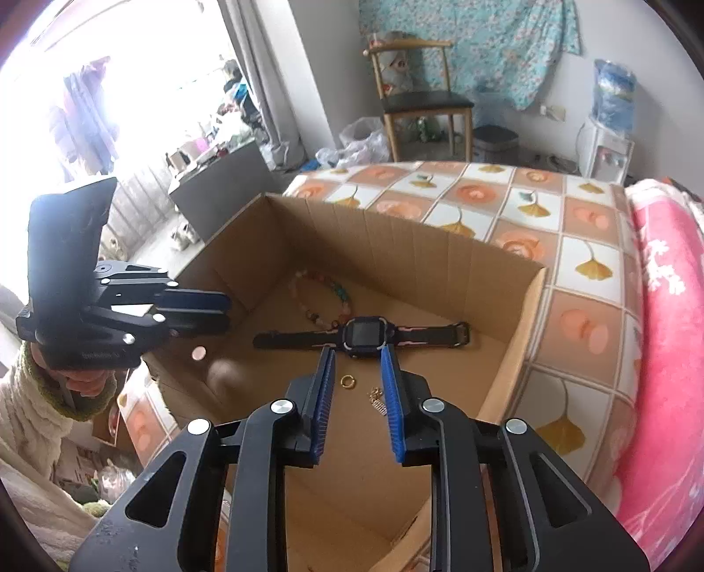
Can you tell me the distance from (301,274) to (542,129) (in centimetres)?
170.7

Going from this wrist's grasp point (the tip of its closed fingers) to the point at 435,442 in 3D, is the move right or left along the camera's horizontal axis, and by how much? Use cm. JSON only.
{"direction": "right", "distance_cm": 2.1}

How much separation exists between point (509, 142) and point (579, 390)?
1312 mm

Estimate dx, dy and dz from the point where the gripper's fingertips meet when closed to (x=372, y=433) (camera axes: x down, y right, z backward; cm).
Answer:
(8.9, 1.0, -8.2)

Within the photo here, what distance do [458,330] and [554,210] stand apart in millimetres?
260

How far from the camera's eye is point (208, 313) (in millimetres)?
157

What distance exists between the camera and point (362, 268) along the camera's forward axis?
287 millimetres

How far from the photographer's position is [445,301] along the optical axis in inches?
9.59

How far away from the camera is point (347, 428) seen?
0.219m

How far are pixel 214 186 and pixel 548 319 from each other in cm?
148.8

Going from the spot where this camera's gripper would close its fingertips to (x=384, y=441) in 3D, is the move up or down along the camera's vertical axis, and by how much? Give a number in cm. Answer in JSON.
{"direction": "down", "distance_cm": 9.4}

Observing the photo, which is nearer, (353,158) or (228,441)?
(228,441)

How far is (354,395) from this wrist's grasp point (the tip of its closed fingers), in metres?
0.125

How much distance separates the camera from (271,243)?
32.7cm

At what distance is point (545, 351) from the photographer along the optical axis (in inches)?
8.27

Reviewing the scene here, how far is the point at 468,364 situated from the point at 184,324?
0.768 feet

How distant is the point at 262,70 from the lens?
1128 mm

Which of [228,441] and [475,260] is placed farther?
[475,260]

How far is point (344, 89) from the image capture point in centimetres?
134.5

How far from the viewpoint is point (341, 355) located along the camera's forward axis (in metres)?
0.266

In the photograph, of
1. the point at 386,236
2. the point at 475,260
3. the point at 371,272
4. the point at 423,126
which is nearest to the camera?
the point at 475,260

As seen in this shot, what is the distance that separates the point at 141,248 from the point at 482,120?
9.141ft

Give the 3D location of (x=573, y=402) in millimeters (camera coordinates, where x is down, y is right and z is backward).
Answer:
(100, 188, -167)

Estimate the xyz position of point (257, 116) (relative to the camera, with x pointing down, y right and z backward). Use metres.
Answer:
(-1.125, -0.670, -1.411)

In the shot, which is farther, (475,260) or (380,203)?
(380,203)

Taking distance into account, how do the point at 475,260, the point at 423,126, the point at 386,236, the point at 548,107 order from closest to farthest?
the point at 475,260 → the point at 386,236 → the point at 548,107 → the point at 423,126

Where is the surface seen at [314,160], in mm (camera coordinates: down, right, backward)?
(-835, -295, -1597)
